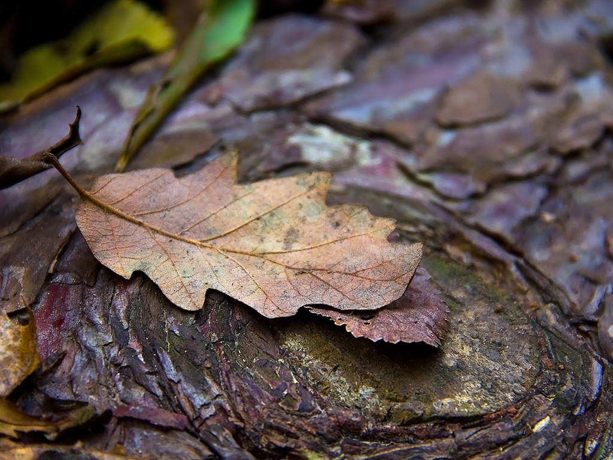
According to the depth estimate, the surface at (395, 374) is 16.4 centimetres from the camera.
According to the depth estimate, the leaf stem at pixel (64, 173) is 17.0 centimetres from the camera.
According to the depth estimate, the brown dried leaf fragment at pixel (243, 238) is 17.4 centimetres from the camera.
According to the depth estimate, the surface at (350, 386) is 16.2 centimetres from the camera.
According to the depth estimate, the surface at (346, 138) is 22.2 centimetres from the camera.
